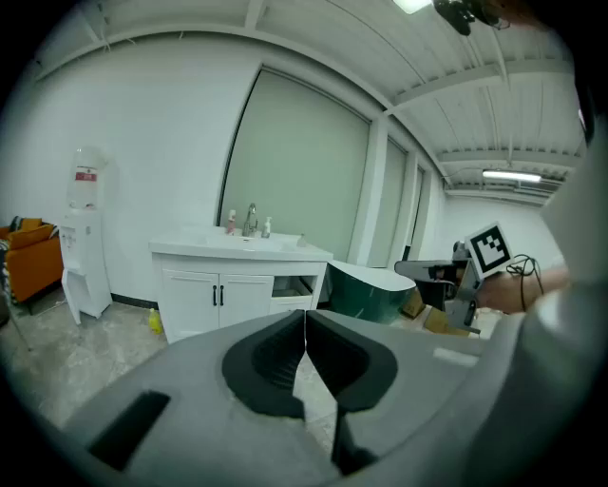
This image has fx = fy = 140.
The spot at pixel (377, 282) or the spot at pixel (418, 274): which one is farther away from the camera?

spot at pixel (377, 282)

Range to the spot at pixel (332, 119)? In inches, please.

53.8

How much distance lies between the spot at pixel (332, 119) and the spot at pixel (377, 282), point to point? In inches, please.

71.4

The spot at pixel (171, 254) and the spot at pixel (355, 170): which of them is farther from the lens?

spot at pixel (355, 170)

Compute the depth of the spot at pixel (242, 244) in camera coordinates. In inches, please.

39.8

What is the direct line distance between the spot at pixel (242, 244) and the spot at pixel (418, 274)? In inches, please.

41.0

How far does the spot at pixel (355, 170) sit from the spot at pixel (171, 254)? In inches, please.

75.9

Guess how far the spot at pixel (199, 138) is from the lens. In inches, please.

31.4

